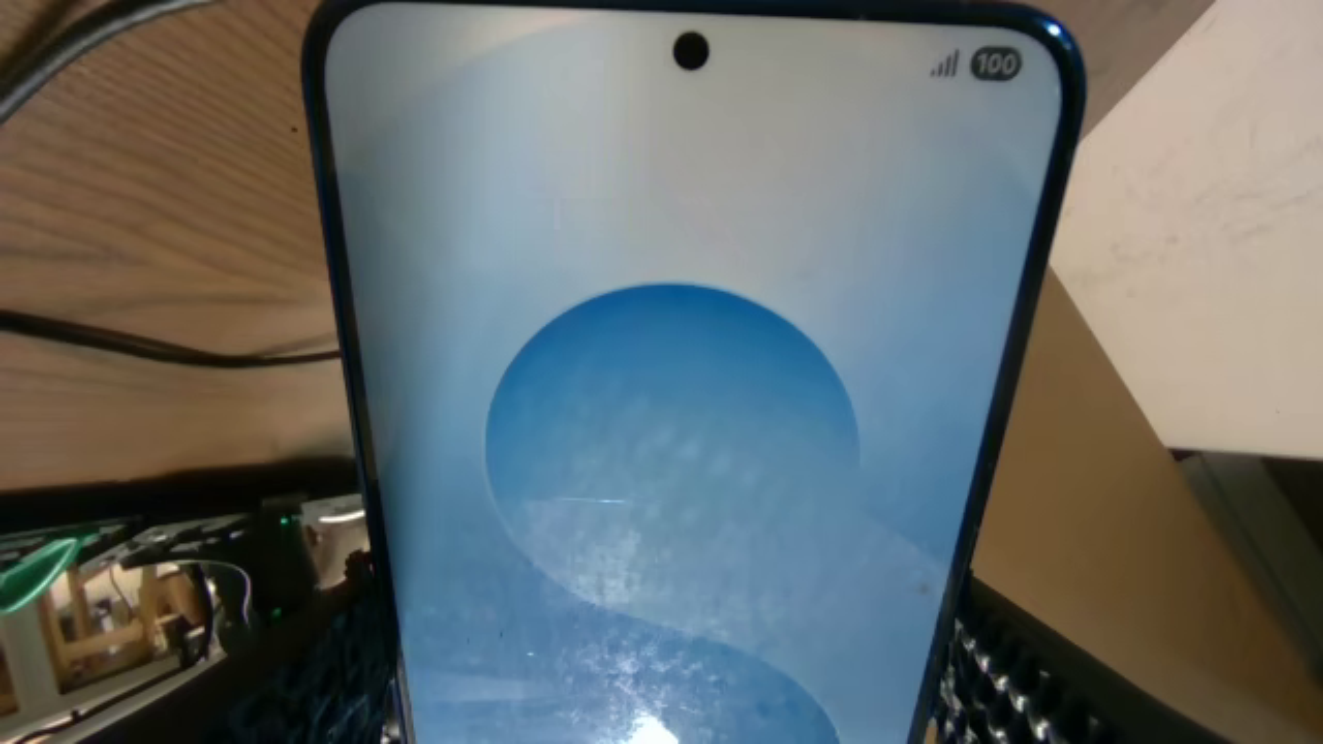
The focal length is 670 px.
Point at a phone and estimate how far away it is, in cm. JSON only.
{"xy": [691, 207], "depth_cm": 6.9}
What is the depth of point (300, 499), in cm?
50.0
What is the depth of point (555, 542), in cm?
8.3
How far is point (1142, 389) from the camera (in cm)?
83.3
